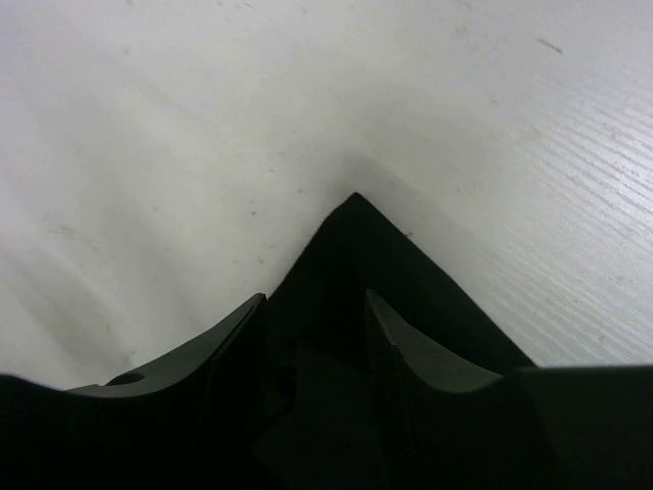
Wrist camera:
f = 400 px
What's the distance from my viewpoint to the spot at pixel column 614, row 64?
13.5 centimetres.
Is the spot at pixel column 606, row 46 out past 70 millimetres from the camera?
Yes.
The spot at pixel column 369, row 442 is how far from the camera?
18.5 centimetres.
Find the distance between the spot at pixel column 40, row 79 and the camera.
24.8 centimetres.
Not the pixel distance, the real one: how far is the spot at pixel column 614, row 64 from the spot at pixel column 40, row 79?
30.3 centimetres.
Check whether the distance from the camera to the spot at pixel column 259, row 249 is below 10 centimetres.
No.
